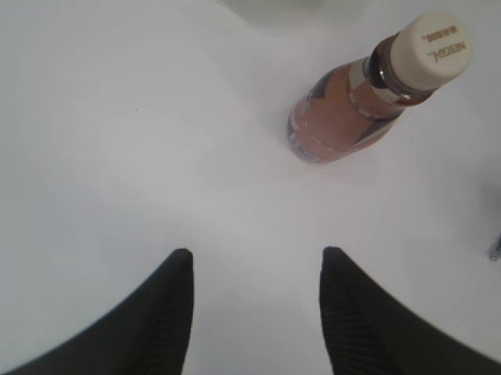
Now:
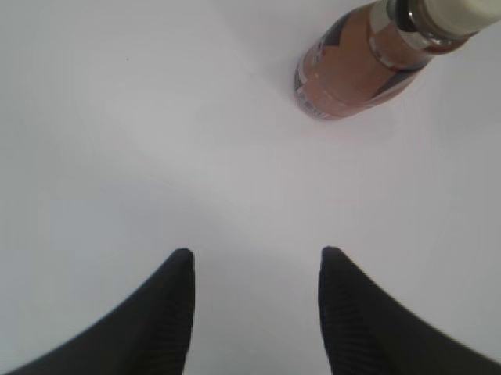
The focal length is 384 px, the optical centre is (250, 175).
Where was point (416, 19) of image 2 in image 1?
[385, 78]
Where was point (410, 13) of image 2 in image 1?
[381, 72]
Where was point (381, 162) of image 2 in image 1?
[370, 201]
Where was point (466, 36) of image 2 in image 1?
[429, 91]
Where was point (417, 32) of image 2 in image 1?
[387, 88]
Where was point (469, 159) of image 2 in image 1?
[452, 198]
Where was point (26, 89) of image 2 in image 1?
[44, 138]
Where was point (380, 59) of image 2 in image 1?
[359, 110]
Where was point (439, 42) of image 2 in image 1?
[407, 96]
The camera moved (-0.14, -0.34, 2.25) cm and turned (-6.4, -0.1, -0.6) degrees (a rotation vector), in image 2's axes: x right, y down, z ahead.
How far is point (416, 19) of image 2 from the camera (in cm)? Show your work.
Same point in image 1: (385, 78)
Lens distortion: small
With the camera's turn undone = (385, 78) rotated by (6.4, 0.1, 0.6) degrees = (392, 32)
Shift in x = 392 - 416 = -24 px
Pixels from centre = 392 - 250 = 142 px
Depth = (focal length * move right - pixels from centre * move ahead) / shift = (384 * (-0.14) - 142 * 2.25) / (-24) = (-53.76 - 319.5) / (-24) = -373.26 / (-24) = 15.6 cm
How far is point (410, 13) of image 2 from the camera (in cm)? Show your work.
Same point in image 1: (381, 72)
Lens distortion: small
With the camera's turn undone = (381, 72) rotated by (6.4, 0.1, 0.6) degrees = (388, 26)
Shift in x = 388 - 410 = -22 px
Pixels from centre = 388 - 250 = 138 px
Depth = (focal length * move right - pixels from centre * move ahead) / shift = (384 * (-0.14) - 138 * 2.25) / (-22) = (-53.76 - 310.5) / (-22) = -364.26 / (-22) = 16.6 cm
